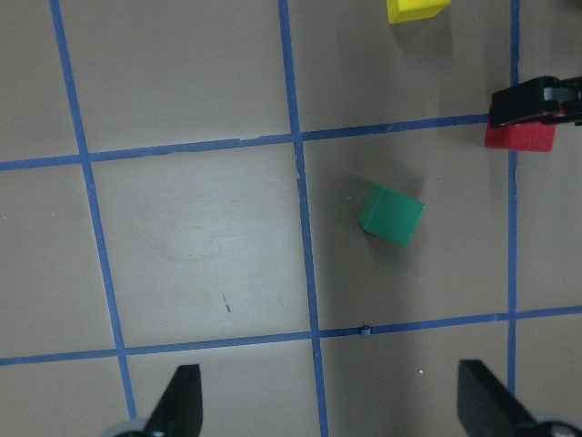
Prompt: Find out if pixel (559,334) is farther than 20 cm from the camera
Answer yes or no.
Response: Yes

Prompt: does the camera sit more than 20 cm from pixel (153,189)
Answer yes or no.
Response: Yes

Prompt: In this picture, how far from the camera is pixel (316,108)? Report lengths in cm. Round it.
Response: 46

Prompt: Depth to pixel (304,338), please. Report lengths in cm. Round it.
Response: 52

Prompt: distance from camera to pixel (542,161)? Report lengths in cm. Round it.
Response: 48

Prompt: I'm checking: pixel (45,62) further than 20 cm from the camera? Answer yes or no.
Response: Yes

